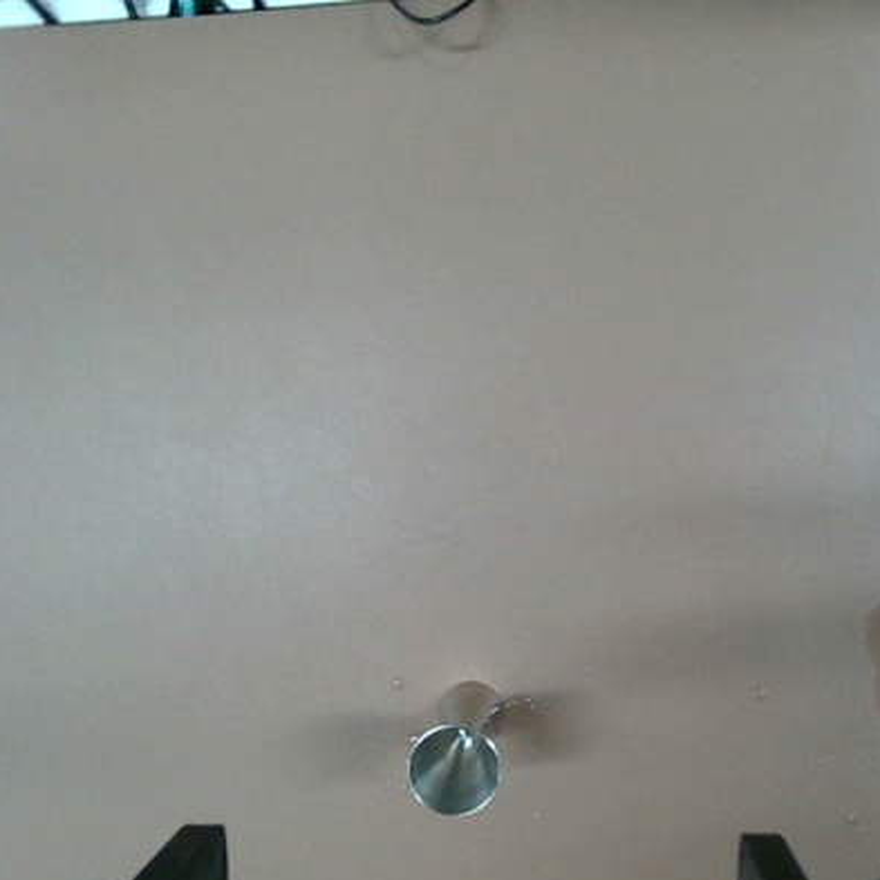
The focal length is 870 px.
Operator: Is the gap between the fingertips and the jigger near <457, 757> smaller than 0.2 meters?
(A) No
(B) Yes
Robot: A
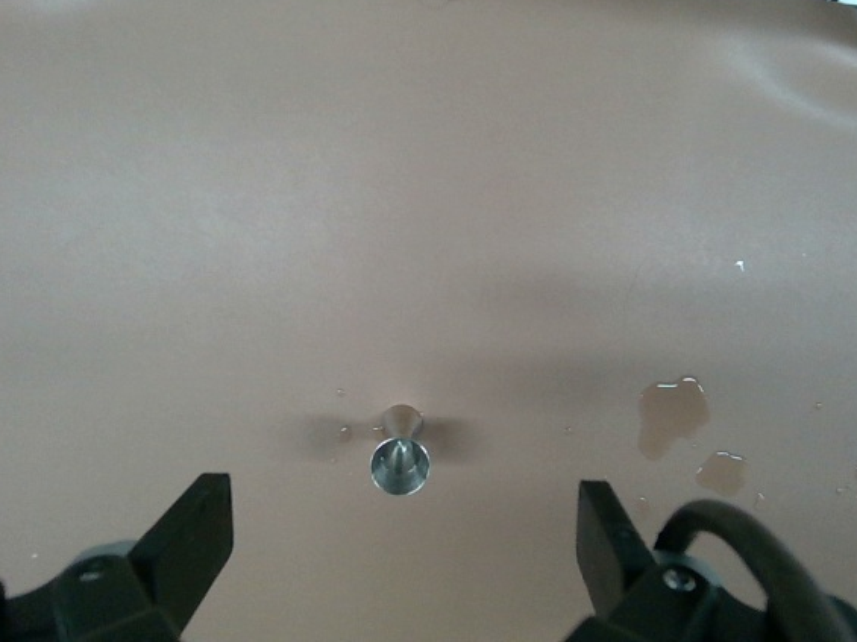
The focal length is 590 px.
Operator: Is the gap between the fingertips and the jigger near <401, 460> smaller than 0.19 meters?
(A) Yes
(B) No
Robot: B
